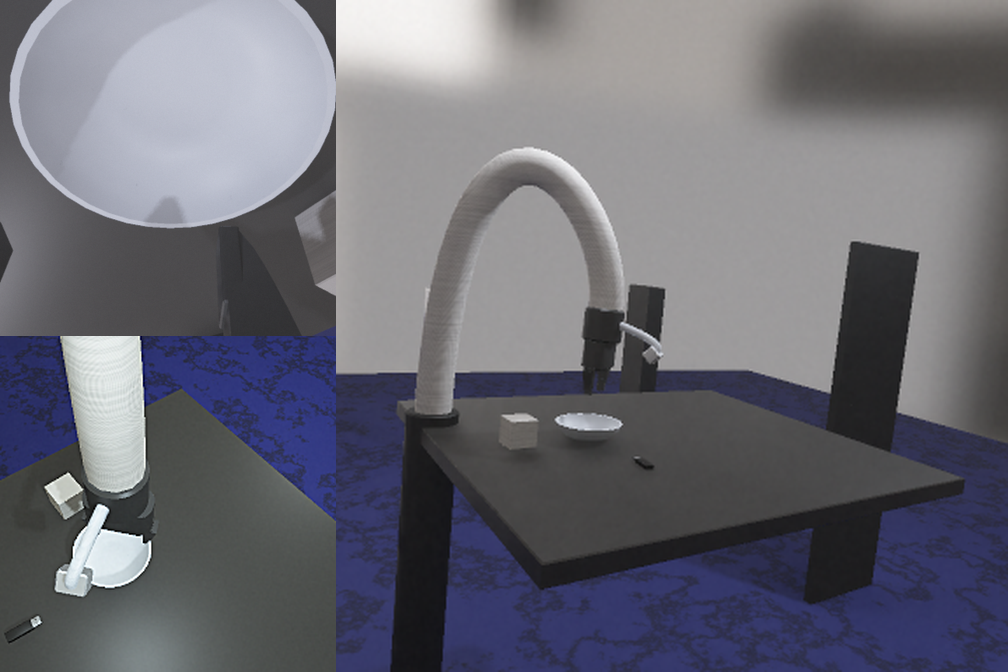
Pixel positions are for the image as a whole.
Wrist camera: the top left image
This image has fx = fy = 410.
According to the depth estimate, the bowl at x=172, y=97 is 0.176 meters from the camera.
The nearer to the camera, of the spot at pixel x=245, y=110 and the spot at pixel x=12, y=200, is the spot at pixel x=245, y=110.
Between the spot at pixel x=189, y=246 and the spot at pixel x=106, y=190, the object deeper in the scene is the spot at pixel x=189, y=246.
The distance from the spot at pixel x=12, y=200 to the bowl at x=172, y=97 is 0.109 meters.
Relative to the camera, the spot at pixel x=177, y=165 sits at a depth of 0.197 meters.
